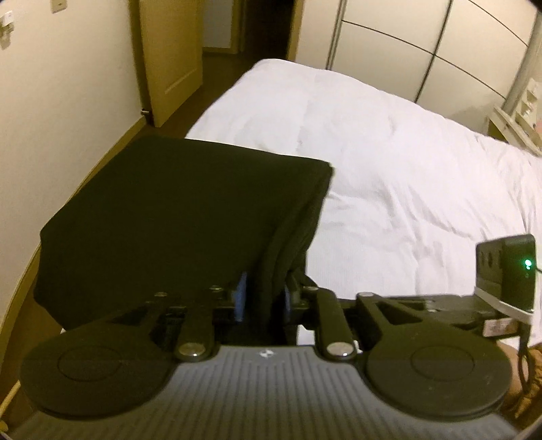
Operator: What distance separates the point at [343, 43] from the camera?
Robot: The point at [343, 43] sits about 152.4 centimetres away.
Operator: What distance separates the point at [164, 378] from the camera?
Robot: The point at [164, 378] sits about 4.8 centimetres away.
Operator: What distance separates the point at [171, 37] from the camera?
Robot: The point at [171, 37] sits about 135.8 centimetres away.
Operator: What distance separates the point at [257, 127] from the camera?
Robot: The point at [257, 127] sits about 59.7 centimetres away.
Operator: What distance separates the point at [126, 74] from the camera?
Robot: The point at [126, 74] sits about 125.4 centimetres away.
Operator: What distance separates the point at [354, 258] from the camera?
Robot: The point at [354, 258] sits about 42.6 centimetres away.
